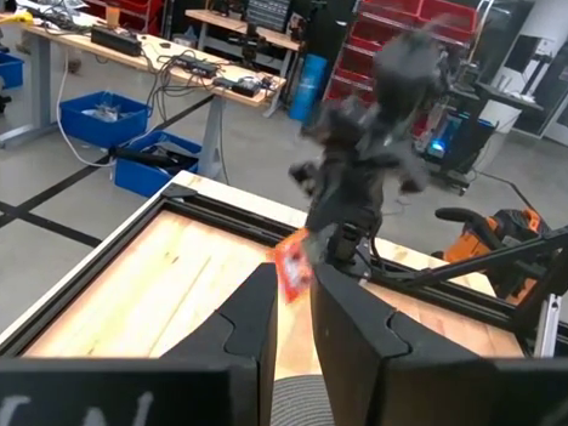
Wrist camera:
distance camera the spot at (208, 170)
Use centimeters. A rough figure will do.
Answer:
245 centimeters.
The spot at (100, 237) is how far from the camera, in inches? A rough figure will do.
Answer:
75 inches.
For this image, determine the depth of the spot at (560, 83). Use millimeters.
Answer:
4871 millimeters.
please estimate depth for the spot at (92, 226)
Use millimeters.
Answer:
1959 millimeters.
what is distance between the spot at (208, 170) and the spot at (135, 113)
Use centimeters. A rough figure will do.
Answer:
89 centimeters.
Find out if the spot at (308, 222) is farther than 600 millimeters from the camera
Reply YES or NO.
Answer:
NO.
